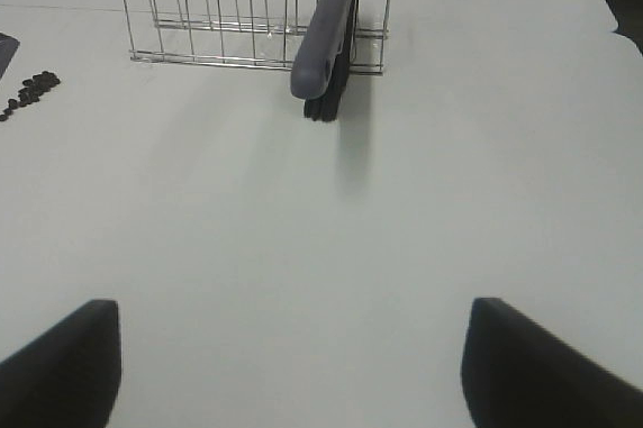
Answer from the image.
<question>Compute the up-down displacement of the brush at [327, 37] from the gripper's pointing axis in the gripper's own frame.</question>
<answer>1.1 inches up.</answer>
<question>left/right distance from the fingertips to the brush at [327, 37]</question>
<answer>1.4 inches right.</answer>
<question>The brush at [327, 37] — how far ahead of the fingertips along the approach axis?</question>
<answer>14.2 inches.</answer>
